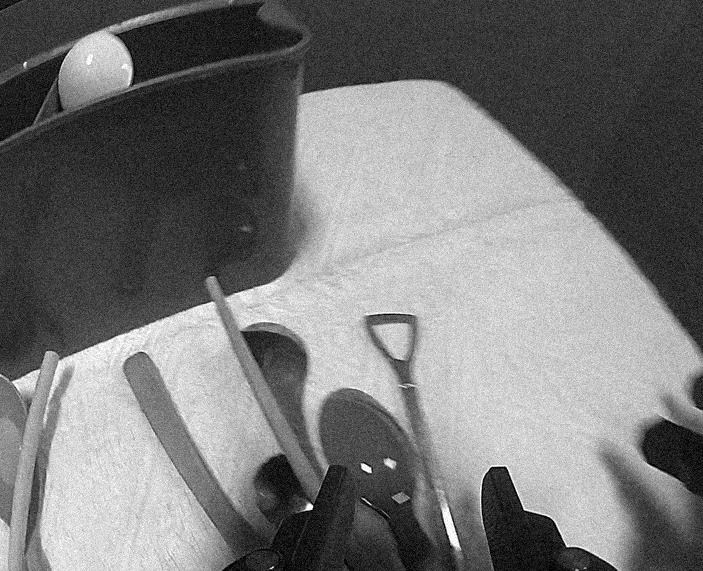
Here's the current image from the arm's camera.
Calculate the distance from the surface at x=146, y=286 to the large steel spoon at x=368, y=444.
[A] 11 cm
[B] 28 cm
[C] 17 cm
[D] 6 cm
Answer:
[A]
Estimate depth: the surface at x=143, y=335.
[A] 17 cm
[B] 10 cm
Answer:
[A]
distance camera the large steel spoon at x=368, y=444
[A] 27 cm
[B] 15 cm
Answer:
[B]
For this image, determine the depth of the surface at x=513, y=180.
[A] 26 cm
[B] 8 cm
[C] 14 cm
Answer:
[A]
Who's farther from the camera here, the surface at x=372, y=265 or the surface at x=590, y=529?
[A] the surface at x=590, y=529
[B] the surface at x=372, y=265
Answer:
[B]
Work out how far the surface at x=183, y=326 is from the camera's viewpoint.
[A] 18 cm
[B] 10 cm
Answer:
[A]
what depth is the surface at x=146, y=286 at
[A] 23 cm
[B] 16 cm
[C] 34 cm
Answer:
[B]
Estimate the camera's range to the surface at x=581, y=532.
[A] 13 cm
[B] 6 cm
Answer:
[A]
